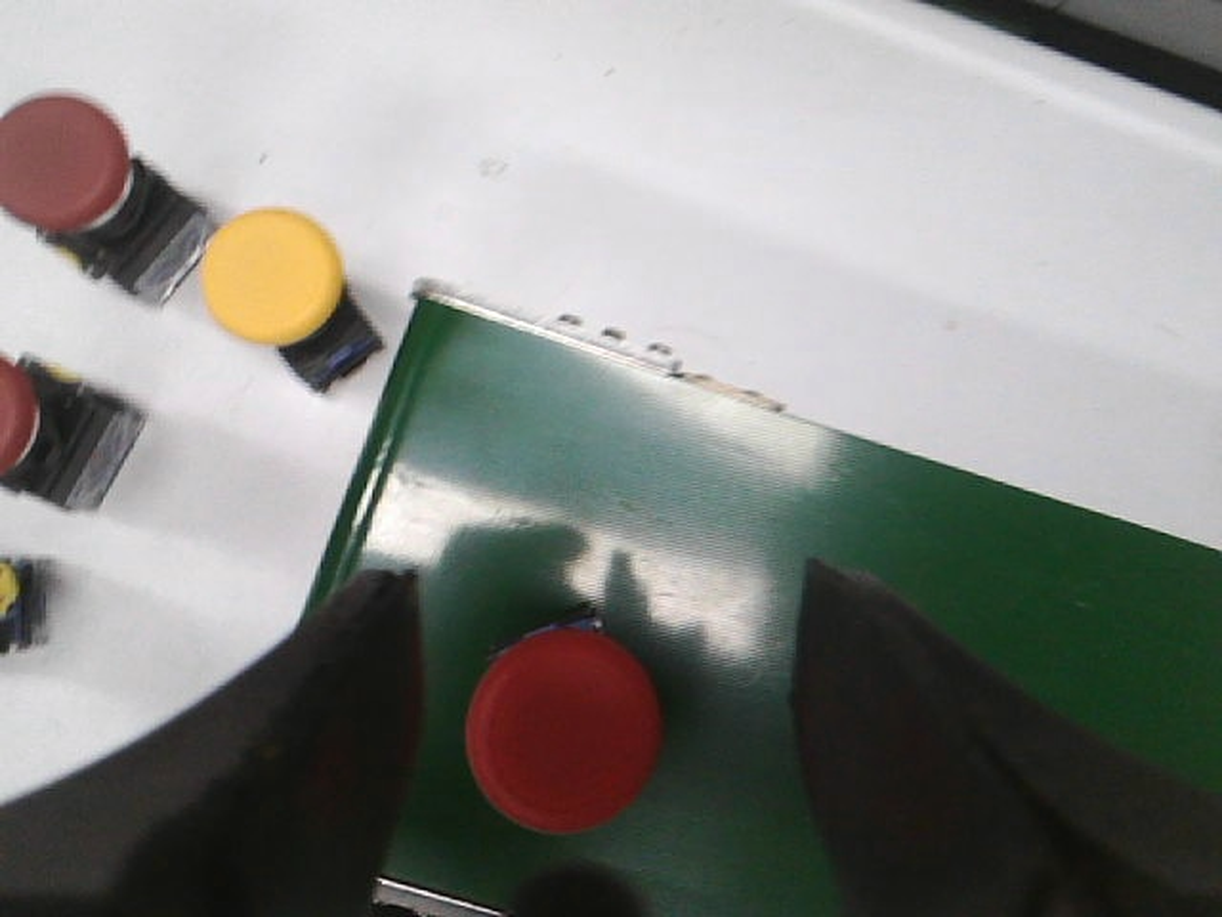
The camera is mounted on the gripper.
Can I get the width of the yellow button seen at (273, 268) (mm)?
roughly 37 mm

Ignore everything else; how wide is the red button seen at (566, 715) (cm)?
My estimate is 4.2 cm.

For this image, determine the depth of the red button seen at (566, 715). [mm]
Approximately 204 mm.

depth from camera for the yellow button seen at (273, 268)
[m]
About 0.257 m from the camera.

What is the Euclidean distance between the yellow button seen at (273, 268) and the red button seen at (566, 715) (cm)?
Around 14.4 cm, point to point.

